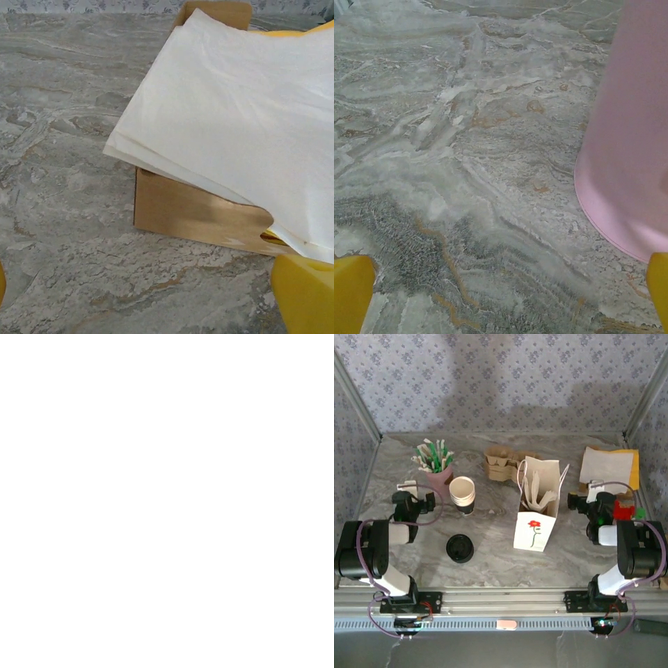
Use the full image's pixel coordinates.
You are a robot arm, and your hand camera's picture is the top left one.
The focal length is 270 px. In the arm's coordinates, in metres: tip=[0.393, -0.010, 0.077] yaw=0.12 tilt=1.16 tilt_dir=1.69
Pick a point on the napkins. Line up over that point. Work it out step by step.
Napkins: at (245, 104)
Going straight down, the gripper lands at: (139, 314)
Error right in the image ≈ 0.065 m
Error up in the image ≈ 0.099 m
Image right, in the arm's axes = (cos(yaw), sin(yaw)) = (cos(0.12), sin(0.12)) = (0.993, 0.120)
Image up, in the arm's axes = (-sin(yaw), cos(yaw)) = (-0.120, 0.993)
Move = error right * image right + error up * image up = 0.065 * (0.993, 0.120) + 0.099 * (-0.120, 0.993) = (0.053, 0.106) m
Target = tip + move = (0.393, -0.010) + (0.053, 0.106) = (0.446, 0.096) m
Length of the move = sqrt(0.053^2 + 0.106^2) = 0.119 m
Lined up before the move (within 0.02 m)? 0.119 >= 0.02, so no
